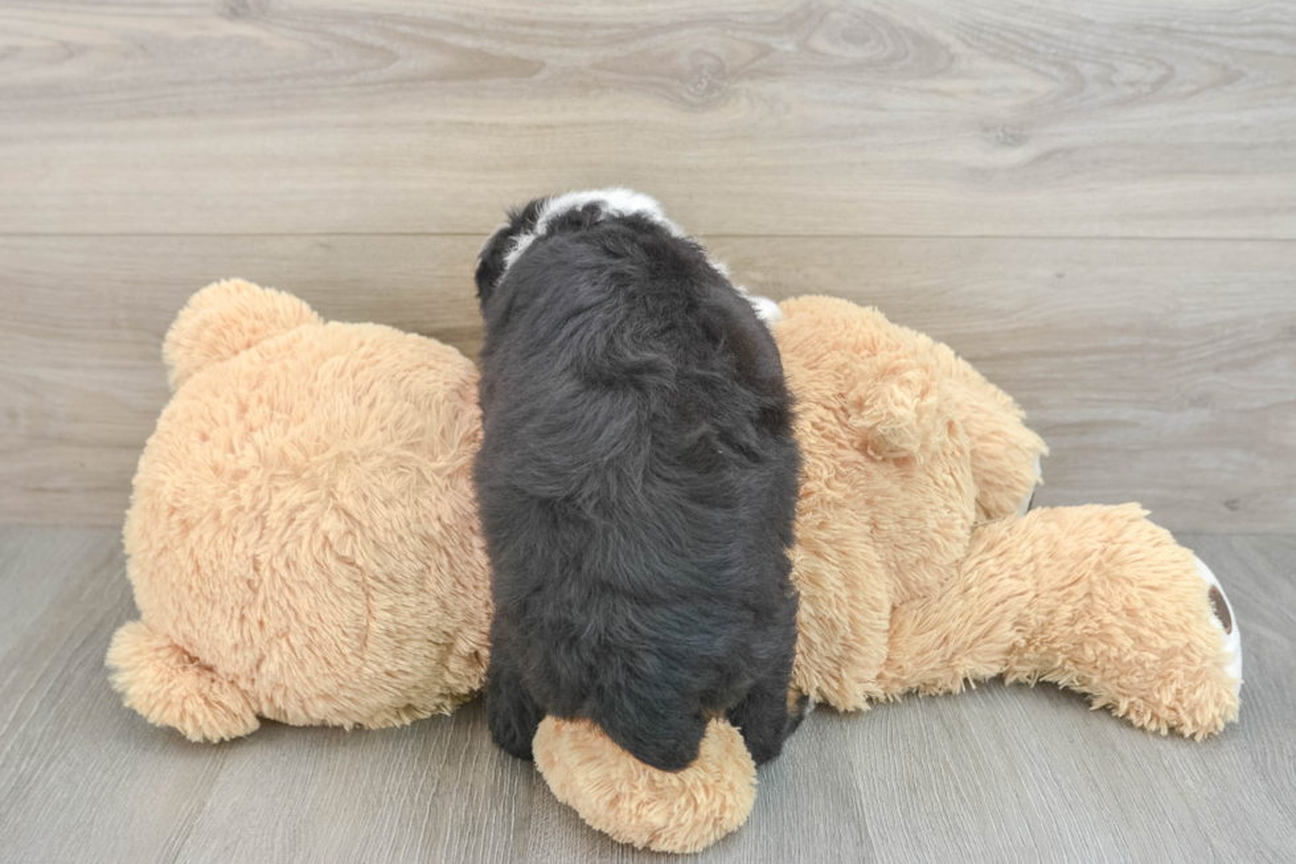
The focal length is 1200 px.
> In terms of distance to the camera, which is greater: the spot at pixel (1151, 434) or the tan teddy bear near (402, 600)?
the spot at pixel (1151, 434)
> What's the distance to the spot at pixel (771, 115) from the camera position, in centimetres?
70.4 centimetres
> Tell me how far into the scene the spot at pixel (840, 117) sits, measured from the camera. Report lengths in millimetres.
705 millimetres
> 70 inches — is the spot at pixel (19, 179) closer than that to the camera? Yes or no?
yes
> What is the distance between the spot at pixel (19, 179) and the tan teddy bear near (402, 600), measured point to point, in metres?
0.374 metres
